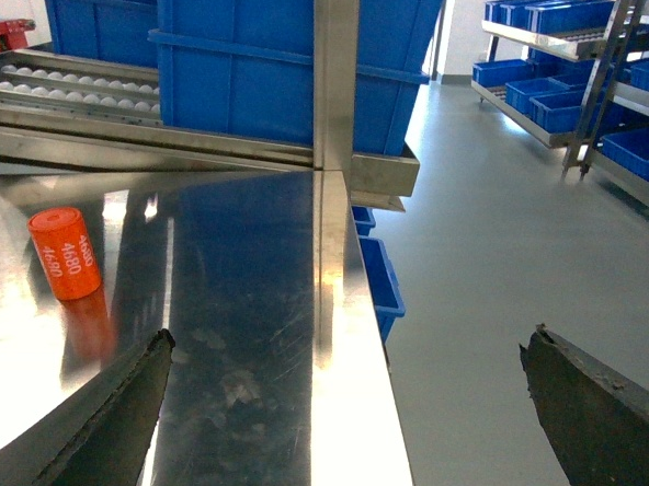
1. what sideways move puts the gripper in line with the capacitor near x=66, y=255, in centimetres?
Left: 24.4 centimetres
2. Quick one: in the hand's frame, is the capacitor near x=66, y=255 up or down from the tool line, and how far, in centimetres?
Down: 14.9 centimetres
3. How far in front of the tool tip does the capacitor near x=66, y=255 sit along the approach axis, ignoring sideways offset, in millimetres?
277 millimetres
